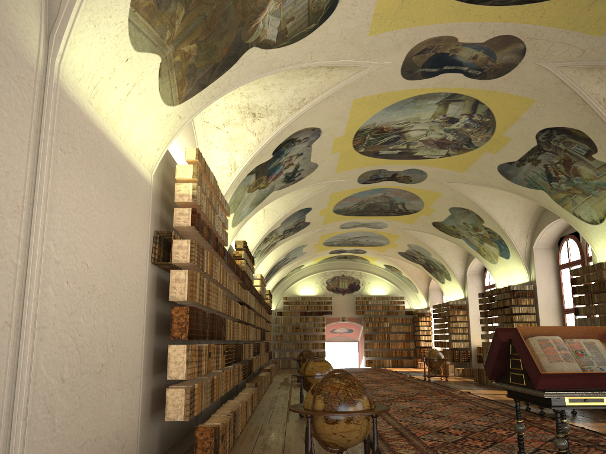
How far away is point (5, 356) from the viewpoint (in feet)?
12.8

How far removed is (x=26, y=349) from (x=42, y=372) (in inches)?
13.2

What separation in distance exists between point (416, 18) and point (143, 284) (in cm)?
648

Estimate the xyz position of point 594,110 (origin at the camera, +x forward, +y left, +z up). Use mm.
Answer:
(11564, -6424, 2807)

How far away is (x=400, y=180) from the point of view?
18969mm

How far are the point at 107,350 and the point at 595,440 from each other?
28.0 ft

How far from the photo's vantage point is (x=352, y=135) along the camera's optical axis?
1415 centimetres

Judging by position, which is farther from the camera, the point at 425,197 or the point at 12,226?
the point at 425,197

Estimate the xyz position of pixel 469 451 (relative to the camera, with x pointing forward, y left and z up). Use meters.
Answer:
(8.51, -2.70, -3.47)

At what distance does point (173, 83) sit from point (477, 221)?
16.4 meters

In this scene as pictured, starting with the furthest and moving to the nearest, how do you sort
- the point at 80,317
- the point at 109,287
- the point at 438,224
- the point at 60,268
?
the point at 438,224 → the point at 109,287 → the point at 80,317 → the point at 60,268

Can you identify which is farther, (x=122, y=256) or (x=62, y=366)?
(x=122, y=256)

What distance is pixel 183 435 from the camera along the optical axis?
10124mm

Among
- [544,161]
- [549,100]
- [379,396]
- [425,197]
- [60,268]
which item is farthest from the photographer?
[425,197]

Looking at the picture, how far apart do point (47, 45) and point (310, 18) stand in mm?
4666

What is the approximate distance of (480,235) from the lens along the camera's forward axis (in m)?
21.8

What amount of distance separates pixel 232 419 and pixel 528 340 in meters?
5.08

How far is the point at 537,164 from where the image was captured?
14.8 meters

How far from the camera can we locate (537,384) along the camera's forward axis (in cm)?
614

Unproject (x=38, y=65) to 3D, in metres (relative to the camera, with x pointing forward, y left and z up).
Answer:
(4.40, 2.22, 1.45)

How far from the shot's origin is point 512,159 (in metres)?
15.1

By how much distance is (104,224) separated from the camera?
5.71 metres

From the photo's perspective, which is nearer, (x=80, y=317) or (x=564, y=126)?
(x=80, y=317)
